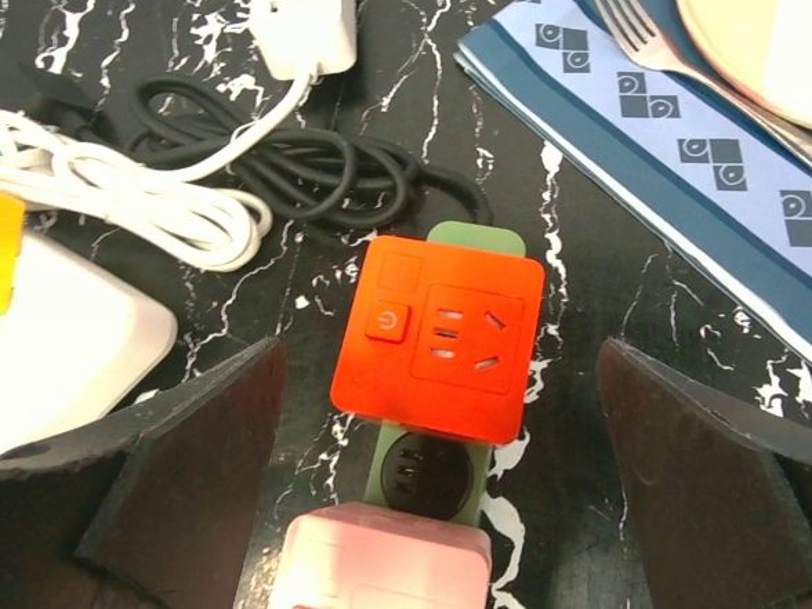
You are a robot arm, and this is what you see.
Input: If the gripper moved left, as seen from its wrist camera, would that carry it toward the yellow cube adapter?
Output: yes
Input: Reading the picture as a north-up map, is the yellow cube adapter further south than the white power strip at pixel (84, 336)?
Output: no
Input: Which way does the white power strip travel if it's shoved outward, away from the photo's middle, right or left?
Output: left
